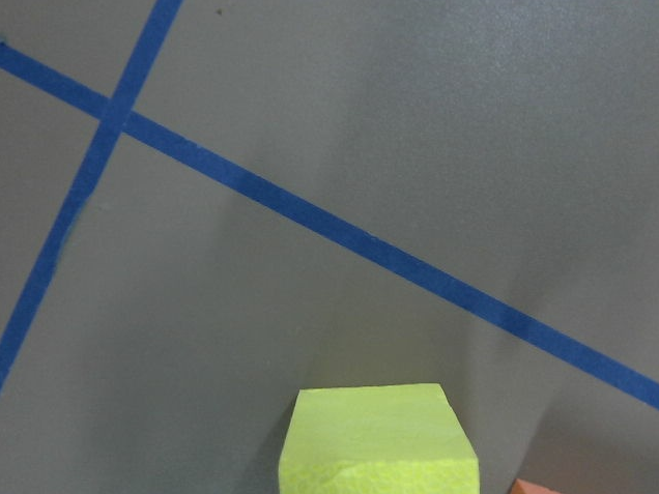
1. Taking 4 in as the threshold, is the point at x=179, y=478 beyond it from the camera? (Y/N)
Y
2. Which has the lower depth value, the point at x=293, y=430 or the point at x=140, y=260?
the point at x=293, y=430
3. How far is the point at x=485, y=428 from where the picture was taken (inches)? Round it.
roughly 8 in
